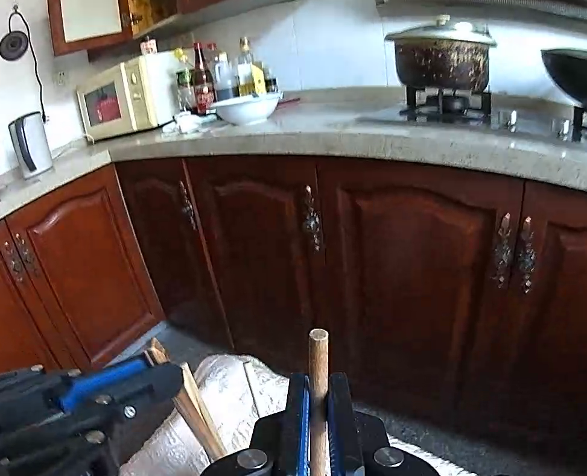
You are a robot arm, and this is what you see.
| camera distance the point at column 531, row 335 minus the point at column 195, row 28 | -79 cm. |
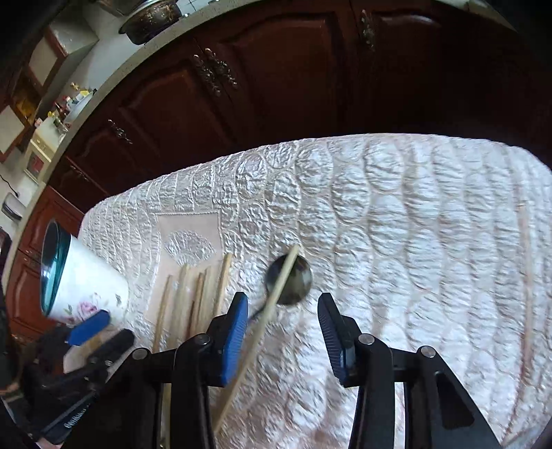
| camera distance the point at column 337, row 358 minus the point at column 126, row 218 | -18 cm. |
